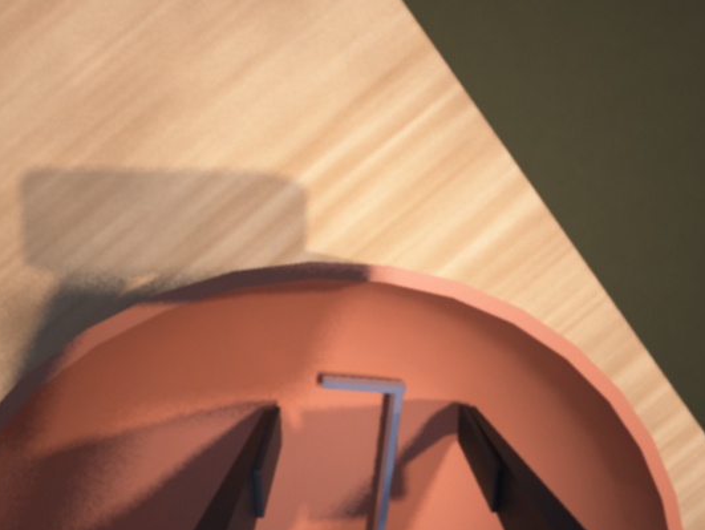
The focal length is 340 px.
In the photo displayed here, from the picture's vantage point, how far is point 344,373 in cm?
9.7

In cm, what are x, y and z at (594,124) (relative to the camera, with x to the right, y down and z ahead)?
(58.8, -34.3, 84.3)

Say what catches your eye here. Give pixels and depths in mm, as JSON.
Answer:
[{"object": "bowl", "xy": [226, 353], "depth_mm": 83}, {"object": "hex key", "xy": [388, 456], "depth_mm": 94}]

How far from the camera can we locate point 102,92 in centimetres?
8.8

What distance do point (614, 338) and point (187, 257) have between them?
0.13m

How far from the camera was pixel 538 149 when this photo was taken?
2.745 ft

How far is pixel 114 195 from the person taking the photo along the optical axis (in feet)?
0.30

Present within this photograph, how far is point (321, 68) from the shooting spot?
0.09 m

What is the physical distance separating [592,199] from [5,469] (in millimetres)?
1058

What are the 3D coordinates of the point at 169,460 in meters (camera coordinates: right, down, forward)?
(-0.050, 0.053, 0.091)

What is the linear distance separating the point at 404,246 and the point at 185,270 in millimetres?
62

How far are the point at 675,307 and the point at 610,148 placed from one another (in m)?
0.46

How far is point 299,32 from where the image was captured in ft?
0.30

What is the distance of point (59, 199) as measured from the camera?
0.09m

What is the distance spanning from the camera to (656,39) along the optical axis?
0.84 metres
